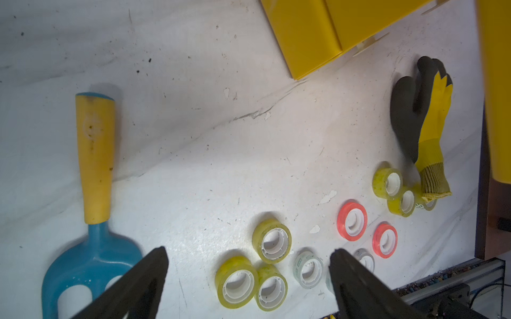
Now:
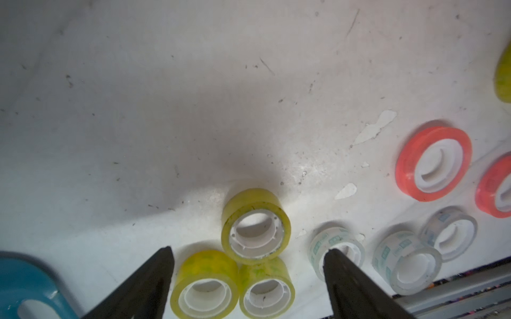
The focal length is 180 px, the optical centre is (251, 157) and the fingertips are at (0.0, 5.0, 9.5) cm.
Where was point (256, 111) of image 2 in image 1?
[281, 178]
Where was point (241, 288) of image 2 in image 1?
[258, 283]
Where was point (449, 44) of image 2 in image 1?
[355, 167]
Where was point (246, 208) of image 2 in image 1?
[273, 226]
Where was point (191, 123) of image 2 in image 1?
[252, 178]
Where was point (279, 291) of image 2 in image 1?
[276, 292]
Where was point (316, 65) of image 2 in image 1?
[307, 164]
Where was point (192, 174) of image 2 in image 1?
[245, 204]
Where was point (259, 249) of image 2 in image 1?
[273, 255]
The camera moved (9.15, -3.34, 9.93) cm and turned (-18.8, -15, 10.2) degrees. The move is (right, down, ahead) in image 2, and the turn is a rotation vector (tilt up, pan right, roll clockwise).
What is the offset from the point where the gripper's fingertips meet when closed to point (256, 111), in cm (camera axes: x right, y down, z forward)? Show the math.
Same point in image 1: (281, 178)
Lens distortion: small
Without the rotation = (281, 178) rotated by (18.8, 15, -10.2) degrees = (332, 107)
Shift in x = 332 - 256 = 76 px
Pixels from centre = 332 - 251 = 81 px
Depth = (focal length · move right - pixels from centre · move ahead) / shift = (180 · 9.15 - 81 · 9.93) / 76 = (1647 - 804.33) / 76 = 842.67 / 76 = 11.1 cm
Right of the camera = (x - centre x) · depth / focal length = (256 - 251) · 11.1 / 180 = 0.3 cm
Down from the camera = (y - centre y) · depth / focal length = (111 - 157) · 11.1 / 180 = -2.8 cm
From the fingertips = (right, down, depth) - fingertips = (0.3, -2.8, 11.1) - (0.0, 5.0, 9.5) = (0.3, -7.8, 1.6) cm
Is that point where the fingertips would close? no
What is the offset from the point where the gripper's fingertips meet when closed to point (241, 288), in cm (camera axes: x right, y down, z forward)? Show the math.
Same point in image 1: (258, 283)
Lens distortion: small
Without the rotation = (258, 283) rotated by (18.8, 15, -10.2) degrees = (318, 207)
Shift in y = 207 - 288 = -81 px
Pixels from centre = 207 - 157 = 50 px
Depth = (focal length · move down - pixels from centre · move ahead) / shift = (180 · (-3.34) - 50 · 9.93) / (-81) = (-601.2 - 496.5) / (-81) = -1097.7 / (-81) = 13.6 cm
Right of the camera ≈ -0.7 cm
Down from the camera ≈ 9.3 cm
From the fingertips = (right, down, depth) - fingertips = (-0.7, 9.3, 13.6) - (0.0, 5.0, 9.5) = (-0.7, 4.3, 4.1) cm
Is that point where the fingertips would close? no
